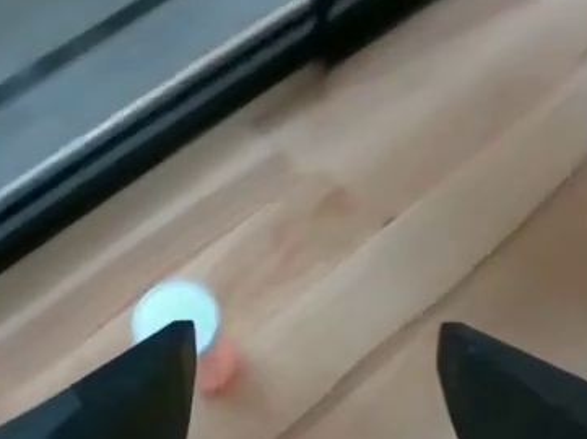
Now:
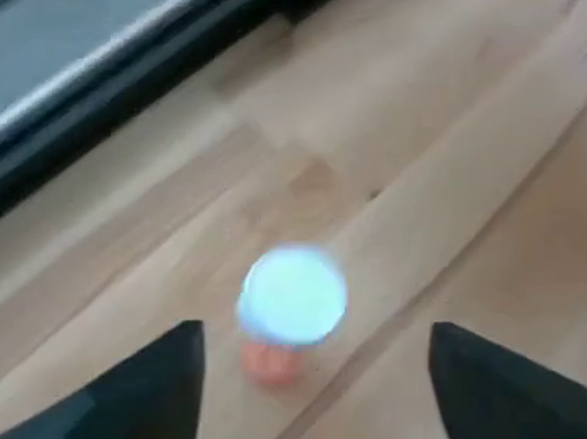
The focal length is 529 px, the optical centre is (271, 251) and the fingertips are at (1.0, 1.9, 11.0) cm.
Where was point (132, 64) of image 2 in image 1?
[184, 100]
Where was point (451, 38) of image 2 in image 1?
[472, 80]
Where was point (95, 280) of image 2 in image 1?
[142, 281]
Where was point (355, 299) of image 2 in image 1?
[365, 312]
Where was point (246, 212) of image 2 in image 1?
[273, 230]
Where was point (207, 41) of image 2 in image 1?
[250, 82]
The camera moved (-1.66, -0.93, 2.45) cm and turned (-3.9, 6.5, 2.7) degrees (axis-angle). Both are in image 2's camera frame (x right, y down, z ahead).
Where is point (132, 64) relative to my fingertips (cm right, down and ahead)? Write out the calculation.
Same point in image 1: (184, 100)
Lens distortion: small
Without the rotation = (184, 100) rotated by (3.9, -6.5, -2.7) degrees = (110, 62)
Parallax in x = 110 - 132 = -22 px
Pixels from centre = 110 - 271 = -161 px
Depth = (focal length · move right - pixels from centre · move ahead) / parallax = (529 · (-1.66) - (-161) · 2.45) / (-22) = (-878.14 - (-394.45)) / (-22) = -483.69 / (-22) = 22.0 cm
Right of the camera = (x - centre x) · depth / focal length = (132 - 271) · 22.0 / 529 = -5.8 cm
Down from the camera = (y - centre y) · depth / focal length = (64 - 251) · 22.0 / 529 = -7.8 cm
From the fingertips = (right, down, depth) - fingertips = (-5.8, -7.8, 22.0) - (1.0, 1.9, 11.0) = (-6.8, -9.7, 11.0) cm
Between the fingers? no
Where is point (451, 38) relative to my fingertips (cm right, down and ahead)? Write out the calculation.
Same point in image 1: (472, 80)
Lens distortion: small
Without the rotation = (472, 80) rotated by (3.9, -6.5, -2.7) degrees = (401, 38)
Parallax in x = 401 - 451 = -50 px
Pixels from centre = 401 - 271 = 130 px
Depth = (focal length · move right - pixels from centre · move ahead) / parallax = (529 · (-1.66) - 130 · 2.45) / (-50) = (-878.14 - 318.5) / (-50) = -1196.64 / (-50) = 23.9 cm
Right of the camera = (x - centre x) · depth / focal length = (451 - 271) · 23.9 / 529 = 8.1 cm
Down from the camera = (y - centre y) · depth / focal length = (38 - 251) · 23.9 / 529 = -9.6 cm
From the fingertips = (right, down, depth) - fingertips = (8.1, -9.6, 23.9) - (1.0, 1.9, 11.0) = (7.1, -11.5, 12.9) cm
Between the fingers? no
